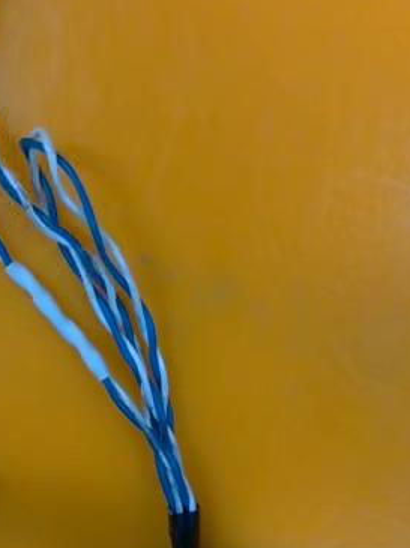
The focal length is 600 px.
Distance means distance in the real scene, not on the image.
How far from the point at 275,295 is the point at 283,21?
4.2 cm

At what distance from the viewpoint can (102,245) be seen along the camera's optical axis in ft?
0.304

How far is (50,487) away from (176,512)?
0.84 inches

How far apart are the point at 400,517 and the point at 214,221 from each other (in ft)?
0.196

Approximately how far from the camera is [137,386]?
95mm

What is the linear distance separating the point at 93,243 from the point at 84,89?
0.077 feet

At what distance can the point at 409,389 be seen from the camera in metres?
0.098

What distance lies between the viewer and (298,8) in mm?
91

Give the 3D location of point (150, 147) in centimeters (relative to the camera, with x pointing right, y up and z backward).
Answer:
(-0.8, 1.9, -9.2)

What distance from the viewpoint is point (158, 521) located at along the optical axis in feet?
0.320

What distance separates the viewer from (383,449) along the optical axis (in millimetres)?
99

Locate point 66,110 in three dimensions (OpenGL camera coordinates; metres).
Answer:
(-0.021, 0.025, -0.090)

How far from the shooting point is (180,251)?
9.3 cm

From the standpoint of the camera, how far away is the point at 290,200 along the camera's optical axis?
94mm

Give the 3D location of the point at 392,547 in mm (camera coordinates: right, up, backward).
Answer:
(32, -47, -101)

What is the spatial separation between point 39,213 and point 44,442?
0.037m

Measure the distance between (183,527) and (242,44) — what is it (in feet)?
0.255

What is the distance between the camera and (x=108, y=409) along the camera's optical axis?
0.312 ft
